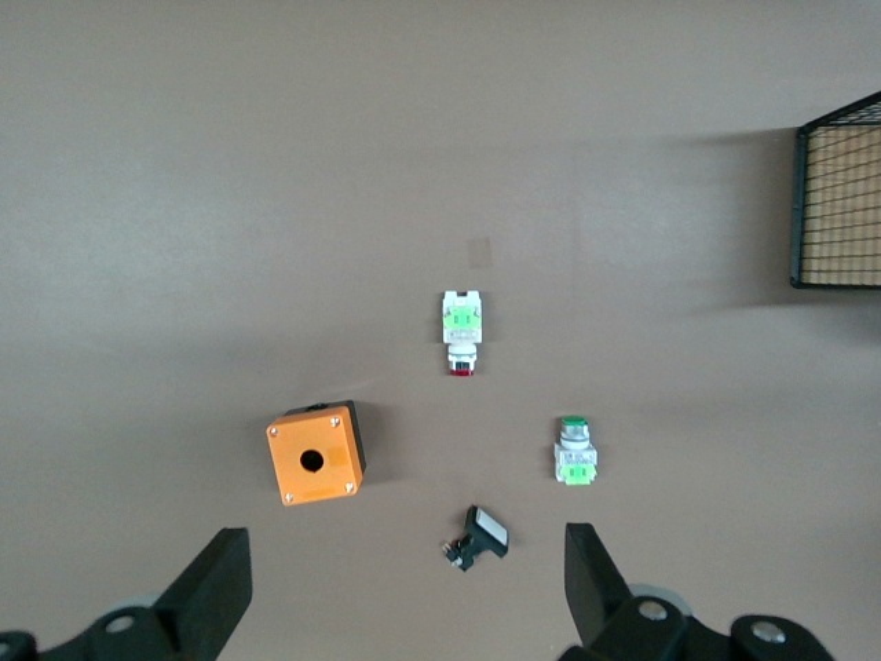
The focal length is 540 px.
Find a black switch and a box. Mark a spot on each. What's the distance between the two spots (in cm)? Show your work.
Black switch: at (478, 539), depth ≈ 53.1 cm
Box: at (315, 455), depth ≈ 50.1 cm
Gap in the image plane ≈ 17.9 cm
Depth gap = 53.1 - 50.1 = 3.0 cm
Straight-line distance = sqrt(gap in the image plane^2 + depth gap^2) = sqrt(17.9^2 + 3.0^2) = 18.1 cm
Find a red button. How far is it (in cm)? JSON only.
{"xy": [463, 328], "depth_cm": 51.4}
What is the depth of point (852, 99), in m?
0.51
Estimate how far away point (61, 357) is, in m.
0.54
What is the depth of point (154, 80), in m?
0.51
